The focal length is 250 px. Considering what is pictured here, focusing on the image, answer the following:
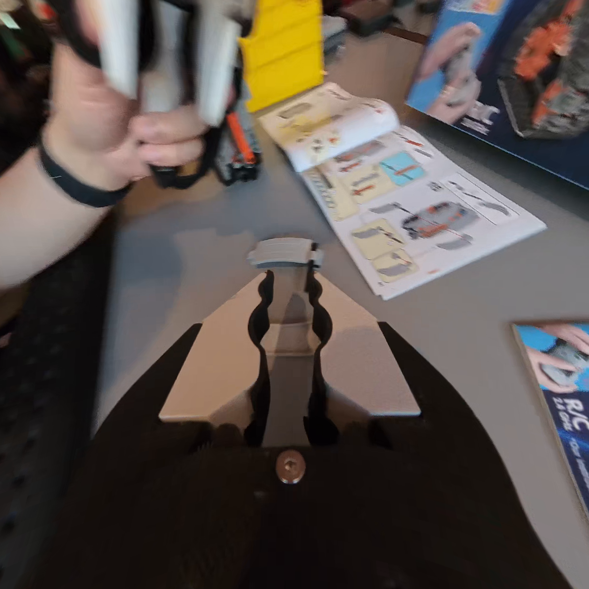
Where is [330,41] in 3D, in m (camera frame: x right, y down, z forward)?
(0.063, -0.443, 0.433)

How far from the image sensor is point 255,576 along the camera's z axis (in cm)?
3.8

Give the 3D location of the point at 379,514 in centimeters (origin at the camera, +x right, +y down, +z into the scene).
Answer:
(1.5, 3.9, 4.4)

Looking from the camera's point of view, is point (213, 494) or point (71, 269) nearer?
point (213, 494)

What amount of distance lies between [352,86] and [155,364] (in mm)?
448

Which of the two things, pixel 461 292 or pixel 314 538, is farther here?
pixel 461 292

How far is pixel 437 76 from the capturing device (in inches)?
8.80

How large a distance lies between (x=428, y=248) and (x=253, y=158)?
208mm

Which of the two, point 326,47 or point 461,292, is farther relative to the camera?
point 326,47

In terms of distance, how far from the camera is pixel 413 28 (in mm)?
408

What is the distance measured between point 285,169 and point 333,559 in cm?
32.1

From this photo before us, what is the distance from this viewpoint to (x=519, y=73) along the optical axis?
0.173 metres

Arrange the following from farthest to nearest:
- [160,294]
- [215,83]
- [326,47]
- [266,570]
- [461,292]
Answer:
[326,47] > [160,294] > [461,292] > [215,83] > [266,570]

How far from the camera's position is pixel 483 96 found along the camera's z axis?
7.69 inches

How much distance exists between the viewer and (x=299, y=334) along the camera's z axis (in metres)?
0.182

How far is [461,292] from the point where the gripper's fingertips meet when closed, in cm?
11.5

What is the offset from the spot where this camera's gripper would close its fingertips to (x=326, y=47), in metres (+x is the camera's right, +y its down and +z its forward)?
(0.058, -0.424, 0.284)

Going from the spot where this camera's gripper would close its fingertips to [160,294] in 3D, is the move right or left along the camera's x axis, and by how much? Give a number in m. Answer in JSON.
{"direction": "left", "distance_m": 0.129}

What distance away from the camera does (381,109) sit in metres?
0.277

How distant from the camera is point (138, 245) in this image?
0.969 feet

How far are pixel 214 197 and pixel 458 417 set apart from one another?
12.59 inches

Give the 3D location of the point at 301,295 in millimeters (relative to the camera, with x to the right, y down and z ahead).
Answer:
(6, 1, 199)

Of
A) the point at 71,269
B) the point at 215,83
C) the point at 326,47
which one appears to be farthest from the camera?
the point at 326,47

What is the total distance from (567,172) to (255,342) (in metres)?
0.229

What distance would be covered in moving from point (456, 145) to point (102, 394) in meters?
0.388

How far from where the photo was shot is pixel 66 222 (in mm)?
232

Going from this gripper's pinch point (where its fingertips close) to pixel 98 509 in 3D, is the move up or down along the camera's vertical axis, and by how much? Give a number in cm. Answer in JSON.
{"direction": "down", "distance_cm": 5.5}
